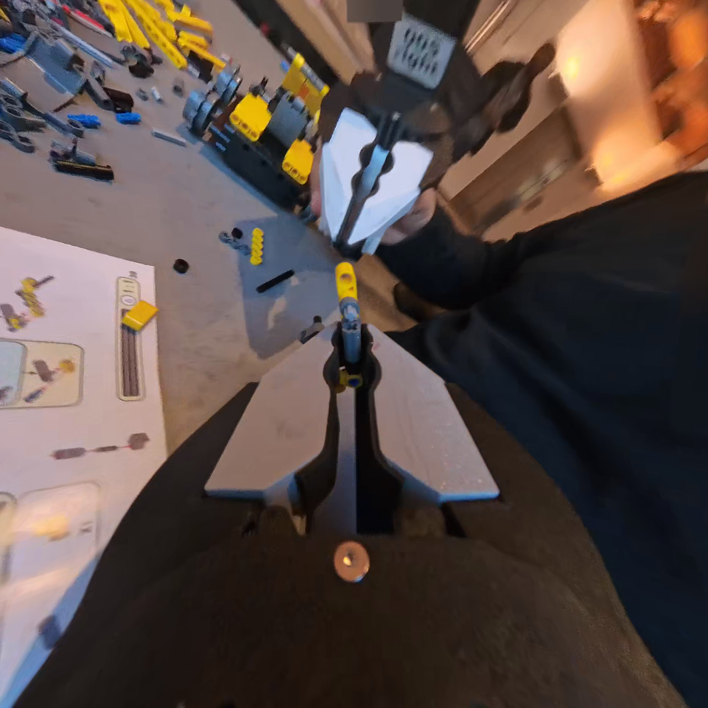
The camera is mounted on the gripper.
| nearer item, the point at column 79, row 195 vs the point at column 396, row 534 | The point at column 79, row 195. |
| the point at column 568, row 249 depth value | 27.9 cm. |
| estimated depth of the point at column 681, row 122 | 372.9 cm. |
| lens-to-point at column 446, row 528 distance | 6.0 cm. |
